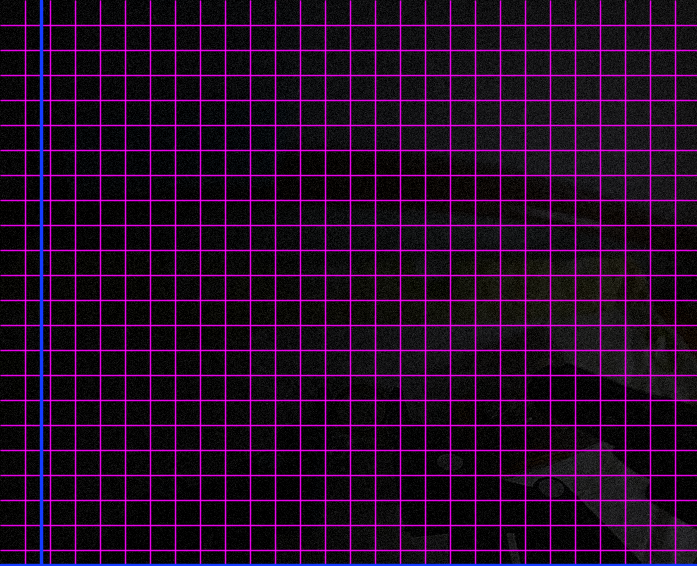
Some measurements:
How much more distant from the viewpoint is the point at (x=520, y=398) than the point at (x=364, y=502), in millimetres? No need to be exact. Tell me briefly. The gap is 39 mm.
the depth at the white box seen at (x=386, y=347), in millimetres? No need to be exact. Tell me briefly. Looks like 188 mm.
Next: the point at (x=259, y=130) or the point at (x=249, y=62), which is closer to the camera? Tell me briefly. The point at (x=249, y=62) is nearer.
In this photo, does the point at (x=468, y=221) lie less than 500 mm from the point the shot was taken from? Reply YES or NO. YES
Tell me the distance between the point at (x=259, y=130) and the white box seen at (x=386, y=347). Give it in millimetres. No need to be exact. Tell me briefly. Around 142 mm.
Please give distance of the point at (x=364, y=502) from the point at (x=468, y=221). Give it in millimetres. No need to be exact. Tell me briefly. Looks like 263 mm.
